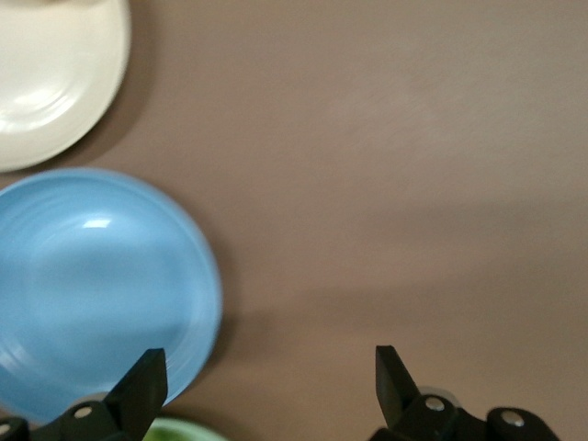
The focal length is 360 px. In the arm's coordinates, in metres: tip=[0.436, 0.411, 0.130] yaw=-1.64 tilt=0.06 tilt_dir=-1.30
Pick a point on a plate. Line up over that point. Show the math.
Plate: at (108, 273)
Going straight down, the gripper lands at: (273, 278)
Offset right in the image ≈ -0.130 m
Offset up in the image ≈ 0.008 m
Image right, in the arm's axes = (cos(yaw), sin(yaw)) = (cos(-1.64), sin(-1.64)) = (-0.069, -0.998)
Image up, in the arm's axes = (-sin(yaw), cos(yaw)) = (0.998, -0.069)
Move = offset right * image right + offset up * image up = -0.130 * (-0.069, -0.998) + 0.008 * (0.998, -0.069) = (0.017, 0.129) m
Goal = tip + move = (0.436, 0.411) + (0.017, 0.129) = (0.453, 0.540) m
Length of the move = sqrt(0.017^2 + 0.129^2) = 0.130 m
Lined up before moving (within 0.02 m)? 0.130 >= 0.02, so no
